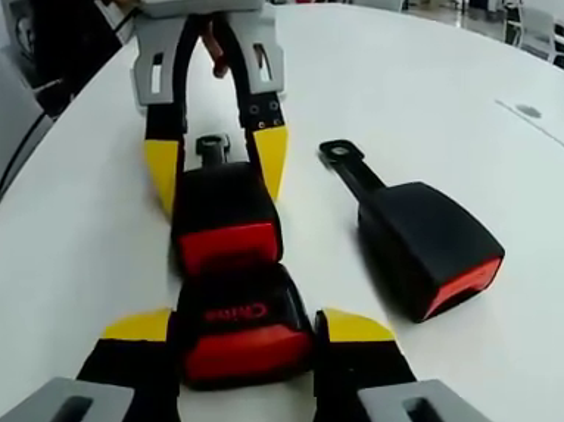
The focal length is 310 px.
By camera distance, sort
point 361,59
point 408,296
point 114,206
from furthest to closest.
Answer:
point 361,59, point 114,206, point 408,296

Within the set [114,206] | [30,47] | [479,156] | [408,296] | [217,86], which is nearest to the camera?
[408,296]

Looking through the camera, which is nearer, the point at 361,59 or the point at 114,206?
the point at 114,206

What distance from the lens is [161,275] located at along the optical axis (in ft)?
0.519

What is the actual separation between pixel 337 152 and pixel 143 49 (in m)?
0.160

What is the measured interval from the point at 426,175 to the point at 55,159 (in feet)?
1.163

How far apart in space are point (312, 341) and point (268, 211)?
0.219 ft

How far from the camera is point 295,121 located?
300mm

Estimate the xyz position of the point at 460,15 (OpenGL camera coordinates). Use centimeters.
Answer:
(347.5, 338.5, -419.3)

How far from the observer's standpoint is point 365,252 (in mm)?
170

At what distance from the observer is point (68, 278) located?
0.151m

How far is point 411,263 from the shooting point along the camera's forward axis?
13.0 centimetres

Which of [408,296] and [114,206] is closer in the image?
[408,296]

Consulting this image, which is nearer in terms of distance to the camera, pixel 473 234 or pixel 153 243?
pixel 473 234

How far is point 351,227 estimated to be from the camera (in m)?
0.185

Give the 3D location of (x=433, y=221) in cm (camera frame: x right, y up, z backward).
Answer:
(7.7, -0.7, -14.5)

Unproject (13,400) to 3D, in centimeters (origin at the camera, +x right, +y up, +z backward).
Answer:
(-12.2, -10.0, -8.7)

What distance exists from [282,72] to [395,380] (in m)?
0.168

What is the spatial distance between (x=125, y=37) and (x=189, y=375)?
118.1 centimetres

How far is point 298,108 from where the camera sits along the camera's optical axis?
0.323 meters

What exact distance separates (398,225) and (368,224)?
2.0cm

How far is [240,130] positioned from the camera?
11.22 inches

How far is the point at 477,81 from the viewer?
41.0cm
